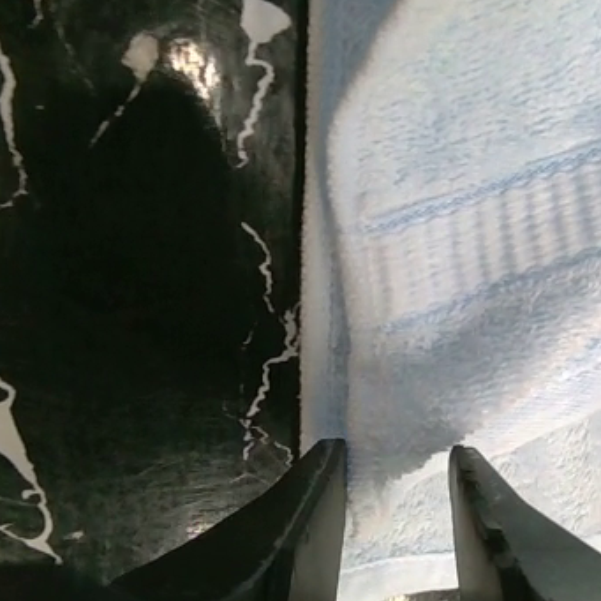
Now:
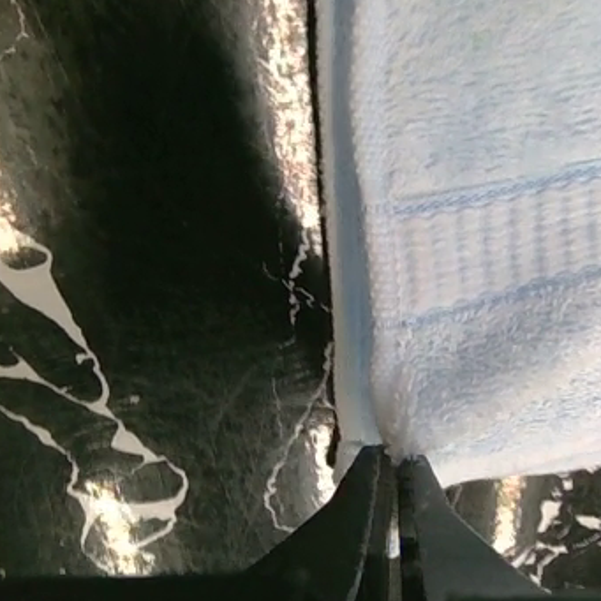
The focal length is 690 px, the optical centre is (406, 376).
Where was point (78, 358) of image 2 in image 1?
[24, 494]
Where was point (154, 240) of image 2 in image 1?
[119, 380]
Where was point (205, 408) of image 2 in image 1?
[148, 542]
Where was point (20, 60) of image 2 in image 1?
[14, 213]
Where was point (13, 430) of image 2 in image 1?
out of view
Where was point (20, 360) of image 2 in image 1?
out of view
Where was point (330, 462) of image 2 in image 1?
hidden
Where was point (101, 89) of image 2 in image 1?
[89, 241]
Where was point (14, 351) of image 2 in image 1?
out of view
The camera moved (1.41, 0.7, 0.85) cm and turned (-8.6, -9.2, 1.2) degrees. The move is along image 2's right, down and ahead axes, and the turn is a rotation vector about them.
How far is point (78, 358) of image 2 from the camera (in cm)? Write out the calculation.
In image 1: (24, 494)
Lens distortion: small
Corrected for the turn = (24, 494) rotated by (8.6, 9.2, -1.2) degrees = (164, 391)
Disparity in x = 164 - 78 = 86 px
Pixels from centre = 164 - 406 = -242 px
Depth = (focal length * move right - pixels from centre * move ahead) / disparity = (690 * 1.41 - (-242) * 0.85) / 86 = (972.9 - (-205.7)) / 86 = 1178.6 / 86 = 13.7 cm
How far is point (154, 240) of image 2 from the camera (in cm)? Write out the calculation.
In image 1: (119, 380)
Lens distortion: small
Corrected for the turn = (119, 380) rotated by (8.6, 9.2, -1.2) degrees = (239, 283)
Disparity in x = 239 - 154 = 85 px
Pixels from centre = 239 - 406 = -167 px
Depth = (focal length * move right - pixels from centre * move ahead) / disparity = (690 * 1.41 - (-167) * 0.85) / 85 = (972.9 - (-141.95)) / 85 = 1114.85 / 85 = 13.1 cm
